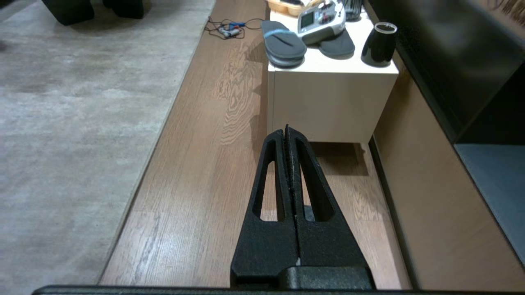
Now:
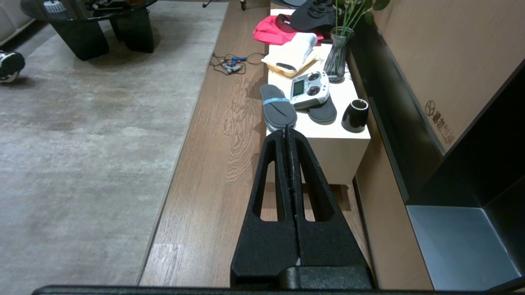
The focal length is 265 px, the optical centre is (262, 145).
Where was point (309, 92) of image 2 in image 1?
[321, 22]
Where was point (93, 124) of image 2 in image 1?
[70, 86]
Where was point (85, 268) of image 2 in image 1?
[45, 239]
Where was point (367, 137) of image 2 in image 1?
[394, 71]
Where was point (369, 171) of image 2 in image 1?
[392, 123]
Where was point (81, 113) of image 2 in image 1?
[57, 75]
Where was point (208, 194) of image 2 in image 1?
[199, 157]
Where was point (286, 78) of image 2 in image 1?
[291, 17]
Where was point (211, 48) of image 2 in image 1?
[206, 14]
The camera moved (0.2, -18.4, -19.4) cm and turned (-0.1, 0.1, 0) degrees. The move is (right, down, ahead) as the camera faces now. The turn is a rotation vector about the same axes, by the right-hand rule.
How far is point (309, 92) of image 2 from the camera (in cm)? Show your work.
Same point in image 1: (321, 22)
Lens distortion: small
Without the rotation = (321, 22) rotated by (0.1, -0.1, 0) degrees = (321, 21)
Parallax in y = 21 − 92 = -71 px
Pixels from centre = 21 − 145 = -124 px
Depth = (focal length × move down − pixels from centre × move ahead) ÷ parallax = (265 × (-18.4) − (-124) × (-19.4)) ÷ (-71) = (-4876 − 2405.6) ÷ (-71) = -7281.6 ÷ (-71) = 102.6 cm
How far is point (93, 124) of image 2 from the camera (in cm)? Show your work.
Same point in image 1: (70, 86)
Lens distortion: small
Without the rotation = (70, 86) rotated by (0.1, -0.1, 0) degrees = (69, 85)
Parallax in y = 85 − 124 = -39 px
Pixels from centre = 85 − 145 = -60 px
Depth = (focal length × move down − pixels from centre × move ahead) ÷ parallax = (265 × (-18.4) − (-60) × (-19.4)) ÷ (-39) = (-4876 − 1164) ÷ (-39) = -6040 ÷ (-39) = 154.9 cm
